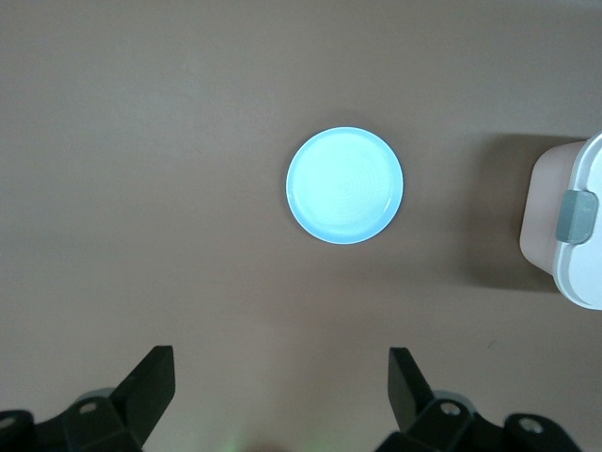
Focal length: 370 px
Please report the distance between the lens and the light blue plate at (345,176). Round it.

Looks like 59 cm.

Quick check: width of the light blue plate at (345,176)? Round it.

Close to 19 cm.

